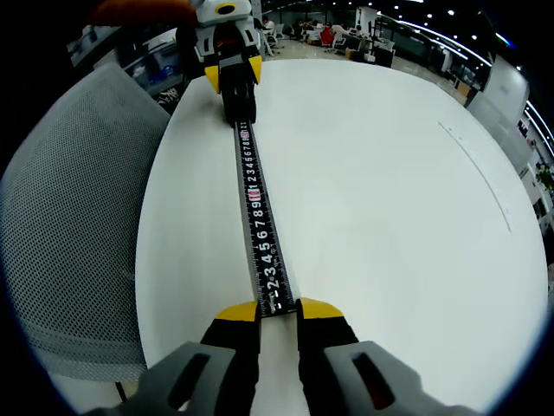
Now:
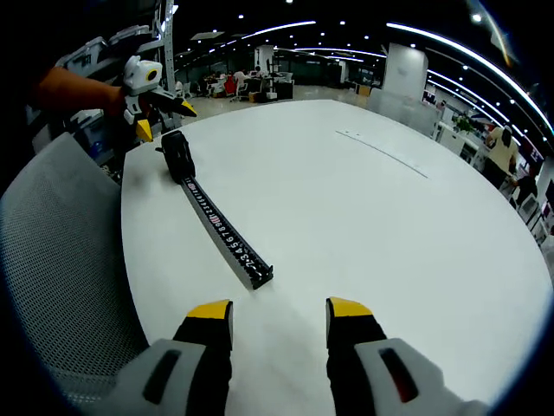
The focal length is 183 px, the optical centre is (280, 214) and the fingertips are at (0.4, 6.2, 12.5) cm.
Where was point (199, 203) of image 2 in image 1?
[244, 162]
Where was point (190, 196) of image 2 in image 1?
[237, 147]
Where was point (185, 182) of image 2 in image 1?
[239, 127]
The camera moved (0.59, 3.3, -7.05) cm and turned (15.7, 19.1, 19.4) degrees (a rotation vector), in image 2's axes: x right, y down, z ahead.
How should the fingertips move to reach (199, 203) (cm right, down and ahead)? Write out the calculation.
Match in image 1: (244, 162)
Lens distortion: too large to triangulate
Depth by eye ≈ 24.4 cm
Right of the camera ≈ -11.5 cm
Down from the camera ≈ -1.6 cm
Offset = (right, down, depth) - fingertips = (-11.5, -1.6, 24.4) - (0.4, 6.2, 12.5) = (-11.9, -7.8, 11.9) cm
Is that point where the fingertips would close? no
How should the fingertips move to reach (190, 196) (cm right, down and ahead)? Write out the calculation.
Match in image 1: (237, 147)
Lens distortion: too large to triangulate
Depth by eye ≈ 26.1 cm
Right of the camera ≈ -14.1 cm
Down from the camera ≈ -2.8 cm
Offset = (right, down, depth) - fingertips = (-14.1, -2.8, 26.1) - (0.4, 6.2, 12.5) = (-14.5, -9.0, 13.6) cm
Is that point where the fingertips would close? no
